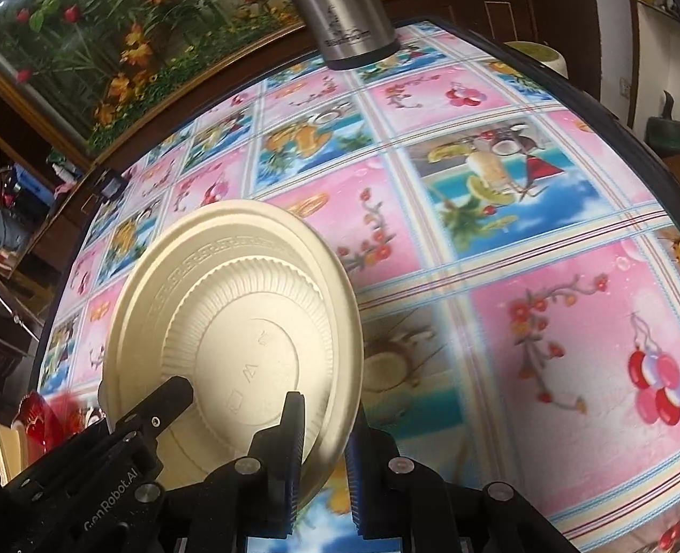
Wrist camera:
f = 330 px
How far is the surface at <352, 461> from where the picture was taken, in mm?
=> 81 mm from the camera.
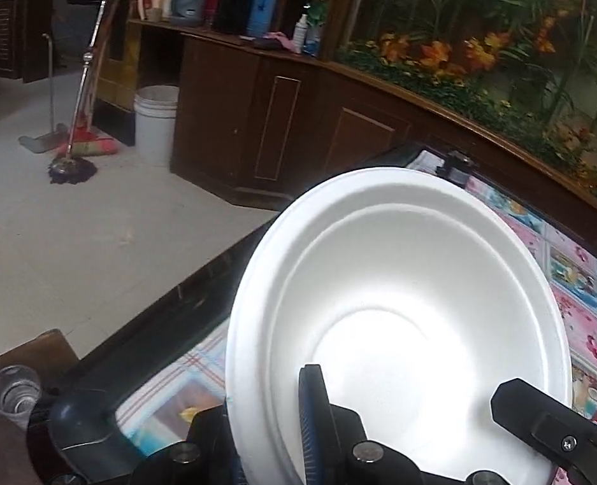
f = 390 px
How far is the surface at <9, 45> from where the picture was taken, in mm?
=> 2522 mm from the camera.
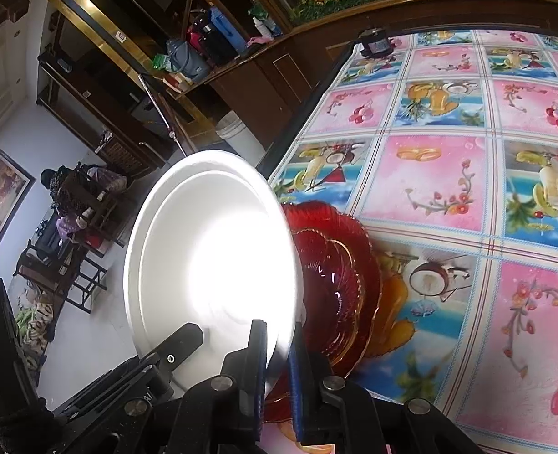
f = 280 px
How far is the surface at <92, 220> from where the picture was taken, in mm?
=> 2478 mm from the camera.
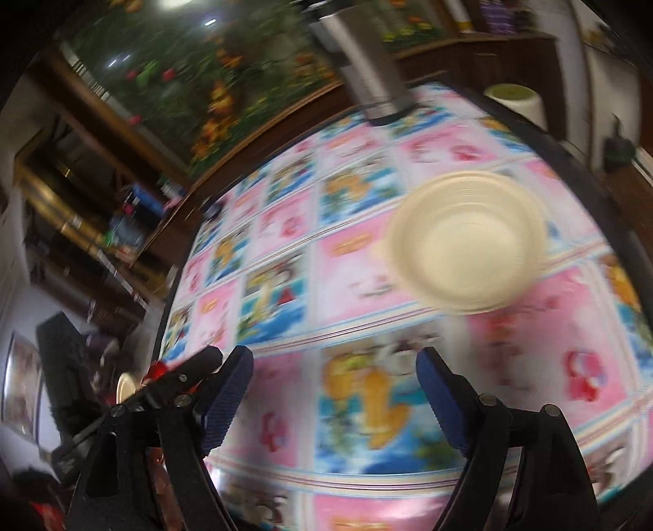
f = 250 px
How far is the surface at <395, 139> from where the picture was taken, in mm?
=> 380 mm from the camera.
